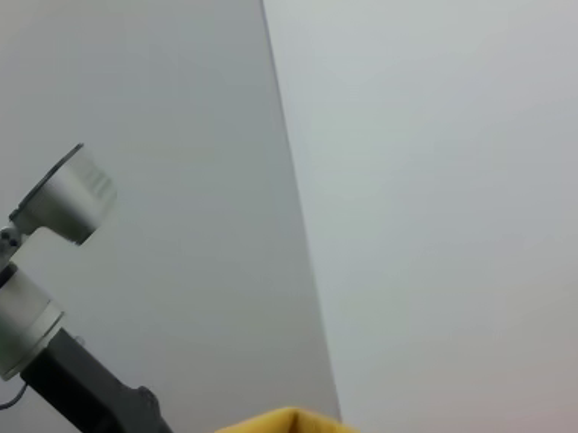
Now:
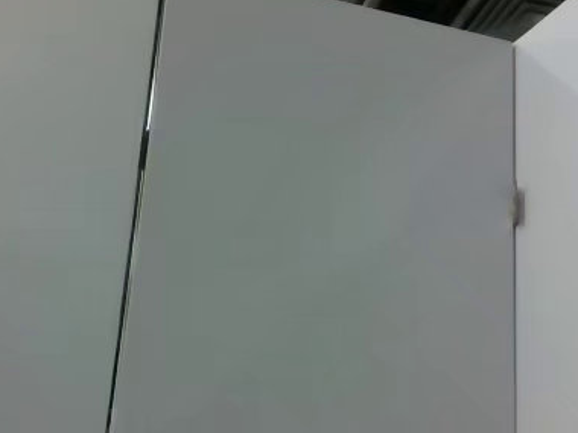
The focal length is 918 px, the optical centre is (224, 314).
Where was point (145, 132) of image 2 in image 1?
out of view
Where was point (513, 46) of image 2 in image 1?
out of view
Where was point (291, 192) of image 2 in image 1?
out of view
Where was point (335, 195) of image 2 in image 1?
out of view
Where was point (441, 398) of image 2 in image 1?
[201, 69]
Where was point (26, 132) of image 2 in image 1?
out of view
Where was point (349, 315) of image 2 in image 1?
[91, 1]
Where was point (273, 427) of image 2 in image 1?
[43, 131]
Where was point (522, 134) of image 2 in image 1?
out of view
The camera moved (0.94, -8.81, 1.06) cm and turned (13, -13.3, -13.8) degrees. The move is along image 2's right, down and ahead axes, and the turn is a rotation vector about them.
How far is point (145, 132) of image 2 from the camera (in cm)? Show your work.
Same point in image 1: out of view, so can't triangulate
Depth: about 90.7 cm
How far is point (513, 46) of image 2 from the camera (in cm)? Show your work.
Same point in image 1: out of view, so can't triangulate
Depth: about 101.4 cm
